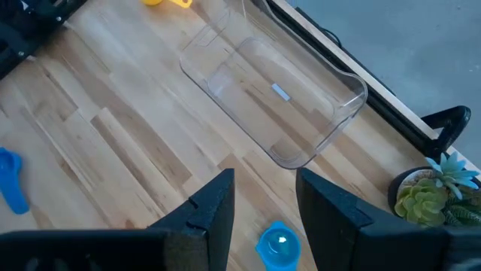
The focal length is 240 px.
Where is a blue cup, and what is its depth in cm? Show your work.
Position in the image: (278, 248)
Edges: (256, 246), (300, 246)
Size in pixels = 300 − 256 = 44 px
True size ≈ 7.0 cm
Depth = focal length × true size / size in pixels = 240 × 7.0 / 44 = 38.2 cm
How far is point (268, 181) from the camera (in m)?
0.438
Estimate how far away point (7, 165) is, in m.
0.482
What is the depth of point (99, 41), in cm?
51.7
